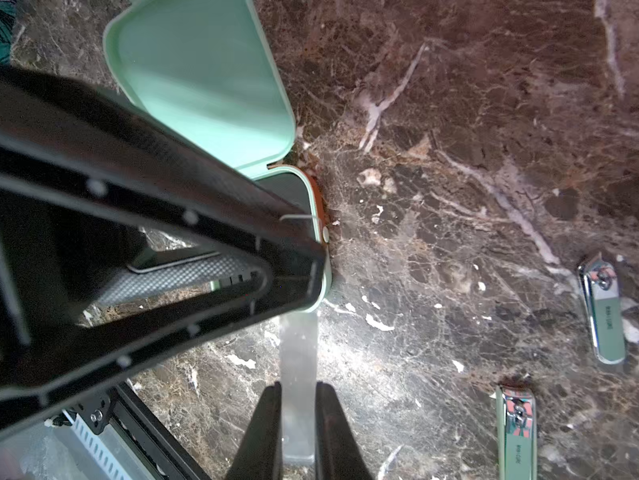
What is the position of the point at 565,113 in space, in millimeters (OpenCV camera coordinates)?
(139, -67, 169)

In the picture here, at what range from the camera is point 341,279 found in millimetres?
214

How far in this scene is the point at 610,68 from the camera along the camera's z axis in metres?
0.162

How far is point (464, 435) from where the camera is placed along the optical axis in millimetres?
197

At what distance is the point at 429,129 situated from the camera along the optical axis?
7.43 inches

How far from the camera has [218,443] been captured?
0.865 ft

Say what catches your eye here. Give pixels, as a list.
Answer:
- slim pale file (298, 345)
- mint-green case (204, 74)

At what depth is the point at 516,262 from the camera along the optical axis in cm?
18.1

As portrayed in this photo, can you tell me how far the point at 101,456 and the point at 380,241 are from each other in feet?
1.452

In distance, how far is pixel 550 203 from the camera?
0.570ft

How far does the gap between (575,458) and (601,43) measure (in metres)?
0.225

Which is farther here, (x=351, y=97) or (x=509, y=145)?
(x=351, y=97)

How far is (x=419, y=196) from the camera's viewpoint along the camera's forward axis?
0.635 feet

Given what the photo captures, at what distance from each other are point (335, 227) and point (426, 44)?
0.127 meters

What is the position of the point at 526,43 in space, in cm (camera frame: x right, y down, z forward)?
(11.9, -10.7, 17.1)

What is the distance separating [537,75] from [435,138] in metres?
0.058

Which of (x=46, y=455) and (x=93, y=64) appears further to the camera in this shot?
(x=46, y=455)

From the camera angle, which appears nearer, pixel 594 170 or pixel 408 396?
pixel 594 170
